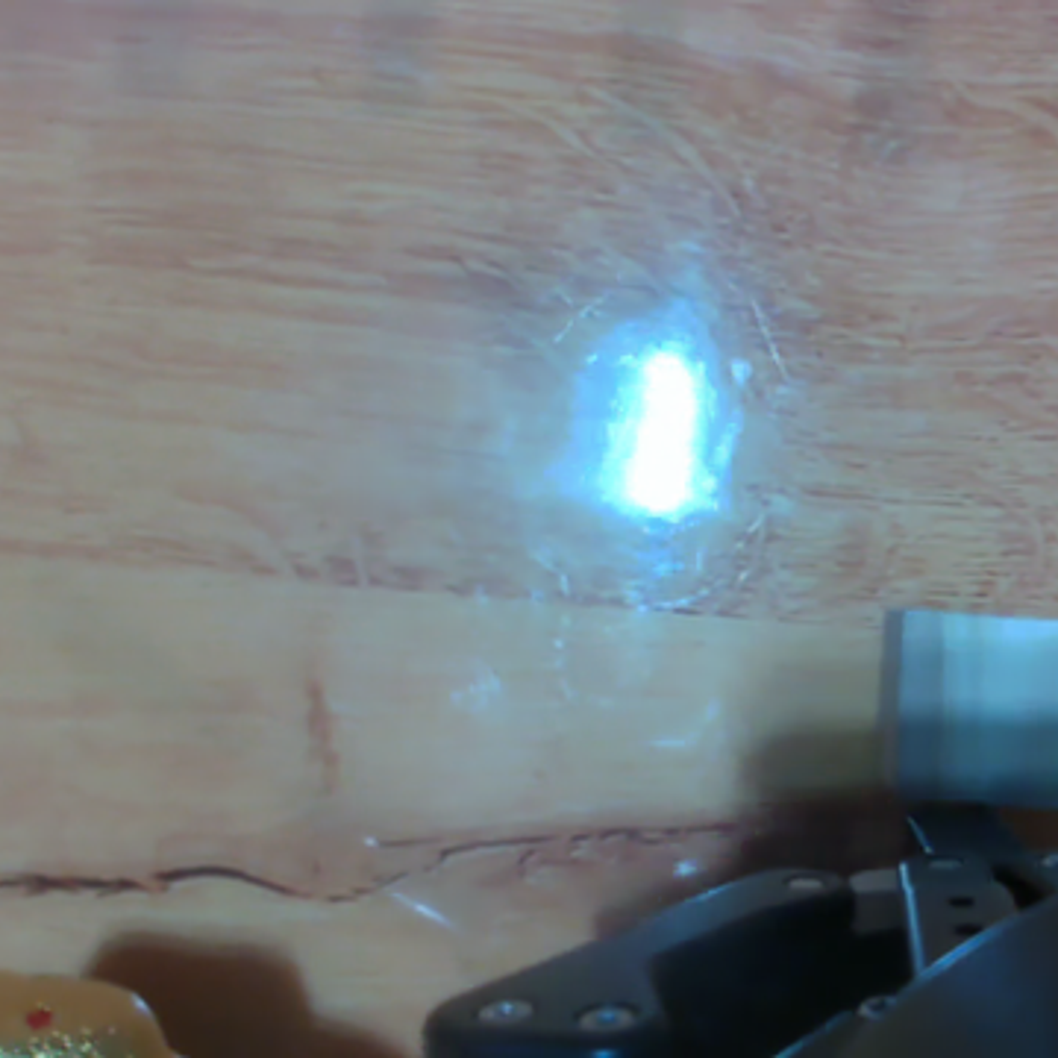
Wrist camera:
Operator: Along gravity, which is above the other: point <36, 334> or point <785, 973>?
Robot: point <785, 973>
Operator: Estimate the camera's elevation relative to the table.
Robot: 0.241m
